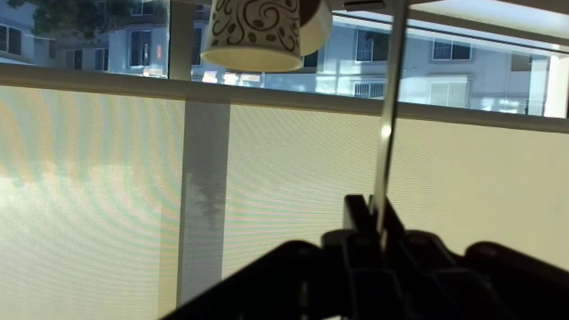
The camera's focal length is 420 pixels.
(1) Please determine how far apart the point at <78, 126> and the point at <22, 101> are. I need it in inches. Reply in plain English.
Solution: About 3.9 in apart.
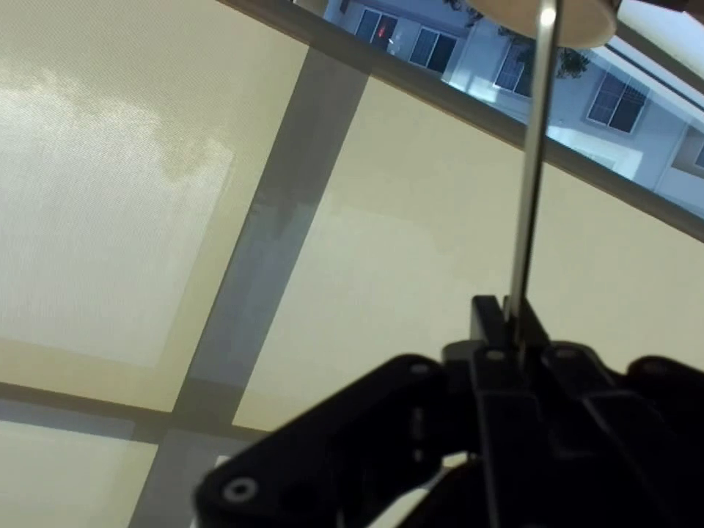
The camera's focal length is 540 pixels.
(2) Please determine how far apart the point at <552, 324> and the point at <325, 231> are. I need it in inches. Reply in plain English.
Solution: About 18.0 in apart.
